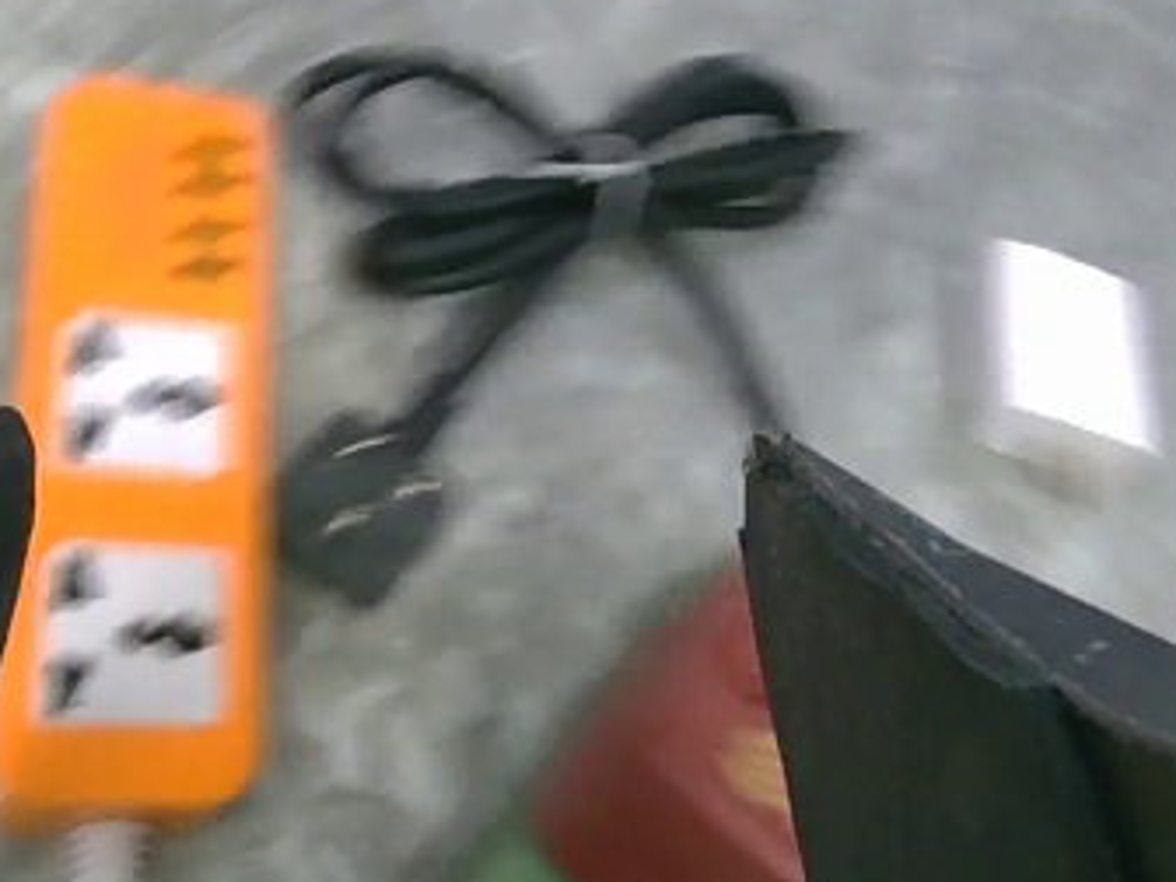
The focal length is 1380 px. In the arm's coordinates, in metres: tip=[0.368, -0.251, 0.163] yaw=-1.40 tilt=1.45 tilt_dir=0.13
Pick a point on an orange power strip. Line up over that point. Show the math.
Orange power strip: pixel (134, 684)
Where the gripper would land: (178, 739)
Error right in the image ≈ -0.010 m
Error up in the image ≈ 0.009 m
Image right, in the arm's axes = (cos(yaw), sin(yaw)) = (cos(-1.40), sin(-1.40)) = (0.170, -0.985)
Image up, in the arm's axes = (-sin(yaw), cos(yaw)) = (0.985, 0.170)
Move = error right × image right + error up × image up = -0.010 × (0.170, -0.985) + 0.009 × (0.985, 0.170) = (0.007, 0.011) m
Goal = tip + move = (0.368, -0.251) + (0.007, 0.011) = (0.375, -0.240) m
Distance to move = √(0.007² + 0.011²) = 0.013 m
Lined up already (within 0.02 m)? 0.013 < 0.02, so yes
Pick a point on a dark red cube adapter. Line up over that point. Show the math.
Dark red cube adapter: pixel (663, 813)
Where the gripper would land: (178, 739)
Error right in the image ≈ 0.070 m
Error up in the image ≈ -0.017 m
Image right, in the arm's axes = (cos(yaw), sin(yaw)) = (cos(-1.40), sin(-1.40)) = (0.170, -0.985)
Image up, in the arm's axes = (-sin(yaw), cos(yaw)) = (0.985, 0.170)
Move = error right × image right + error up × image up = 0.070 × (0.170, -0.985) + (-0.017) × (0.985, 0.170) = (-0.005, -0.072) m
Goal = tip + move = (0.368, -0.251) + (-0.005, -0.072) = (0.363, -0.323) m
Distance to move = √((-0.005)² + (-0.072)²) = 0.072 m
Lined up already (within 0.02 m)? 0.072 ≥ 0.02, so no
